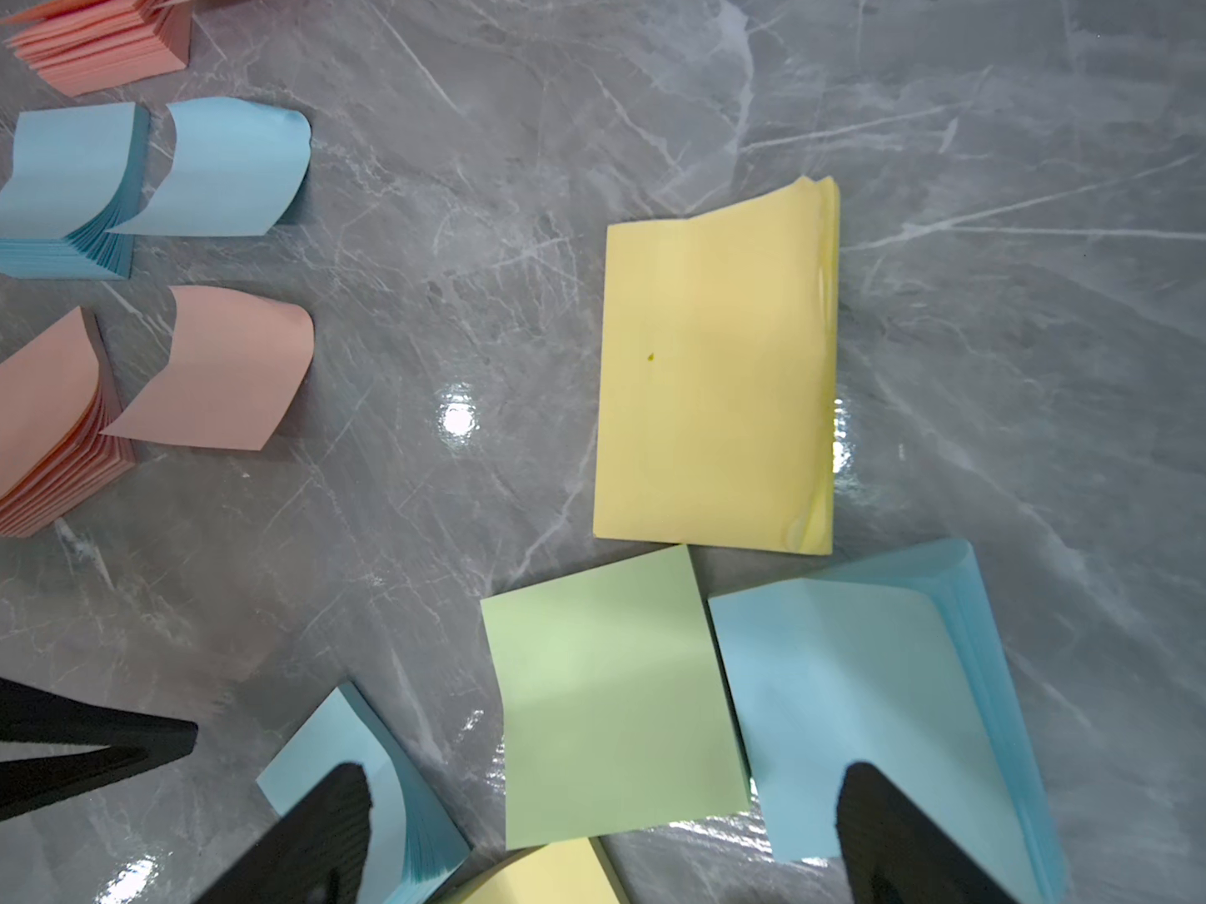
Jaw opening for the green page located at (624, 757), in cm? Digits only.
7.5

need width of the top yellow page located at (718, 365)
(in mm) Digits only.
76

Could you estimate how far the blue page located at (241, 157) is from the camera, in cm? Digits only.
25.1

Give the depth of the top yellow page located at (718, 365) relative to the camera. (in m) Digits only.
0.178

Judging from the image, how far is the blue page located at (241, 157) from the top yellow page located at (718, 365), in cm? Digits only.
23.4

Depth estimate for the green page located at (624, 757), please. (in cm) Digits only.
17.6

